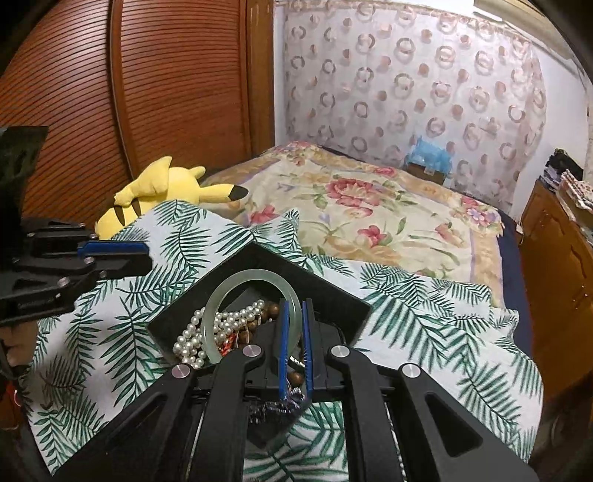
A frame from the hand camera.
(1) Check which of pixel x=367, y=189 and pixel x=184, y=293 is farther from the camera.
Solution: Given pixel x=367, y=189 and pixel x=184, y=293, the farther one from the lens is pixel x=367, y=189.
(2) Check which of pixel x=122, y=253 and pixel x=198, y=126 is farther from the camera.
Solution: Given pixel x=122, y=253 and pixel x=198, y=126, the farther one from the lens is pixel x=198, y=126.
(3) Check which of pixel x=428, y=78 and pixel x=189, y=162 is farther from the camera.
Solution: Given pixel x=428, y=78 and pixel x=189, y=162, the farther one from the lens is pixel x=428, y=78.
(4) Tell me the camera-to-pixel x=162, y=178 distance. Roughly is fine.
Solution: Pixel x=162, y=178 has a depth from the camera of 0.58 m.
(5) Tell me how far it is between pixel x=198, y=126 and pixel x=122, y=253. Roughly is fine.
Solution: Taking depth into account, pixel x=198, y=126 and pixel x=122, y=253 are 1.04 m apart.
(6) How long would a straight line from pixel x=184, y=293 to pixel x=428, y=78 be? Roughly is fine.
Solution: The actual distance between pixel x=184, y=293 and pixel x=428, y=78 is close to 1.97 m.
